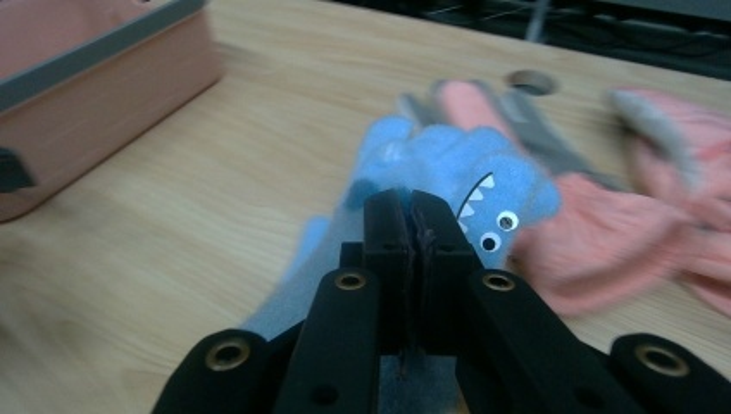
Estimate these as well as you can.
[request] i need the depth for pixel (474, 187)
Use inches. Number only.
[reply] 4.1
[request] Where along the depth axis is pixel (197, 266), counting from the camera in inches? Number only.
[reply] 9.6
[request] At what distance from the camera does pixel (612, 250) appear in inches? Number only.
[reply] 7.4
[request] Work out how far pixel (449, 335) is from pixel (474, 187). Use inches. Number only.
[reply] 1.7
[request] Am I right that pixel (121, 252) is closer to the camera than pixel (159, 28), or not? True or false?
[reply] True.
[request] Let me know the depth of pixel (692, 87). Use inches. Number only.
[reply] 14.1
